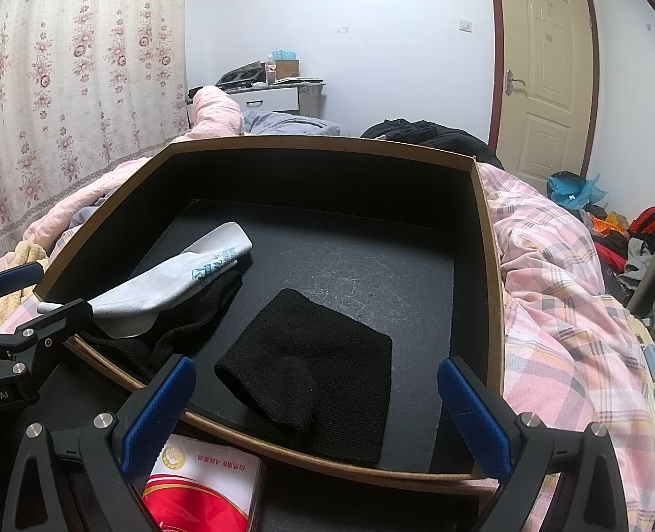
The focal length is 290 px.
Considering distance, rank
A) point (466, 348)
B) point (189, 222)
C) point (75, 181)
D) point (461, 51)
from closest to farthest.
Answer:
1. point (466, 348)
2. point (189, 222)
3. point (75, 181)
4. point (461, 51)

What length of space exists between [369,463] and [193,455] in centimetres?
8.8

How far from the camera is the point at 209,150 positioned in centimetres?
27.3

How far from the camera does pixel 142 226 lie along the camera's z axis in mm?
262

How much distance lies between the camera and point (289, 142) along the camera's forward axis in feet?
0.811

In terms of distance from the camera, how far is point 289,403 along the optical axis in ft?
0.394

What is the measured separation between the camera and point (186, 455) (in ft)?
0.341

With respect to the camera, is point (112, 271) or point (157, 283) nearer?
point (157, 283)

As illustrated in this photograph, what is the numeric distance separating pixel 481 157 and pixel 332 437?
0.928 meters

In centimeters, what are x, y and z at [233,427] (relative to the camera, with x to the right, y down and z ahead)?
(-5.7, 9.9, 15.0)

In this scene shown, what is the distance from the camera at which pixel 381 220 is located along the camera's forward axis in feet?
0.919

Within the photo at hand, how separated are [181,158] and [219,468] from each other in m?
0.310

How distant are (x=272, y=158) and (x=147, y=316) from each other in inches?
7.20

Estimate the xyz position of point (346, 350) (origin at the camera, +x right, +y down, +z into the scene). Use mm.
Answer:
(11, 48, 159)

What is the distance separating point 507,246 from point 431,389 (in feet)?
0.914

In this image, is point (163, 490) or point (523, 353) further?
point (523, 353)

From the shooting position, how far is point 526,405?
12.3 centimetres

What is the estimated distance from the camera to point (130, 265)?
0.252 m

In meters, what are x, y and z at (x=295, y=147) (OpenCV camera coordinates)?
(-0.029, -0.110, 0.250)

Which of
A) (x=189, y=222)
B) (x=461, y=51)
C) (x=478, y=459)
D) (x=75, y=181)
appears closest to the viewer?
(x=478, y=459)

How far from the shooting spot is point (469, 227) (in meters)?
0.205

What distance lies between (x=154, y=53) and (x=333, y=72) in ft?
4.098

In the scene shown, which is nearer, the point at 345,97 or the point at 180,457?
the point at 180,457
